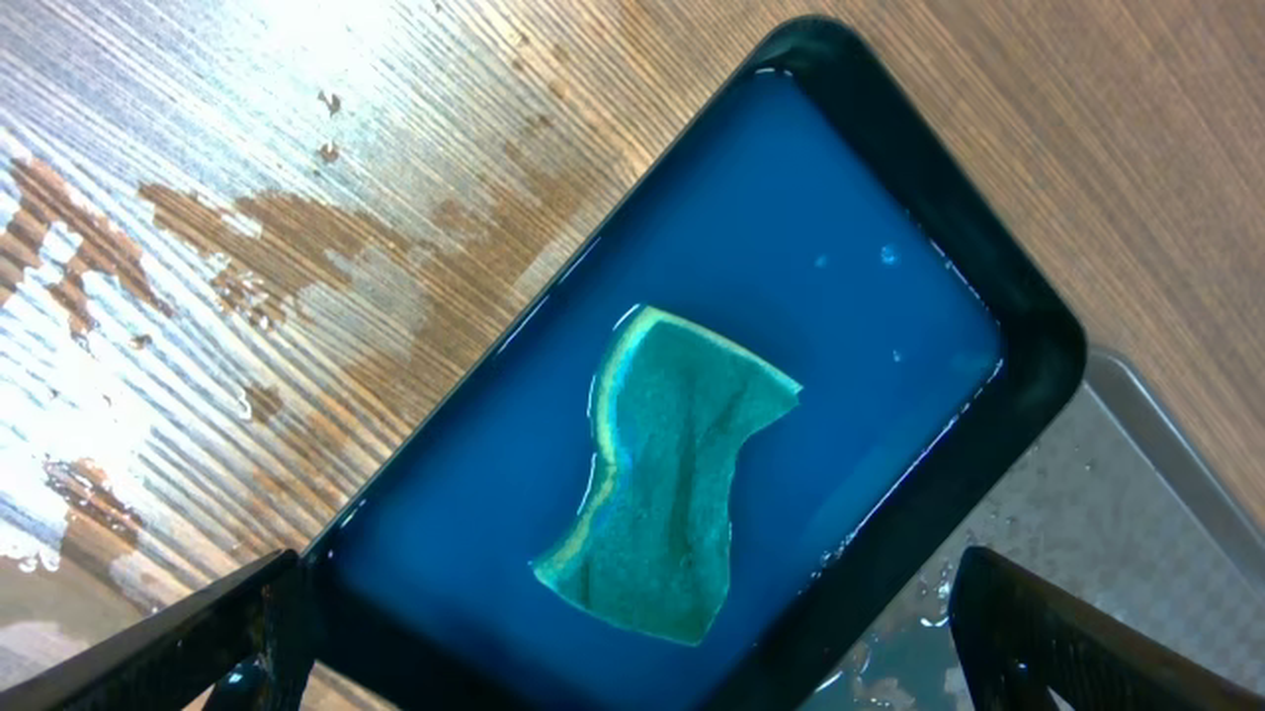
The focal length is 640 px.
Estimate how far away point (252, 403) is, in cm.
22.5
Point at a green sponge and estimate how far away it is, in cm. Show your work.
Location: (686, 394)
Opposite edges: (610, 623), (717, 334)
Apparent size = √((717 − 610)² + (623 − 334)²) = 308 px
Physical size ≈ 11.3 cm
Depth = focal length × physical size ÷ apparent size = 640 × 11.3 ÷ 308 = 23.5 cm
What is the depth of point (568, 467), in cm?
25.1
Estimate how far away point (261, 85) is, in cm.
20.8
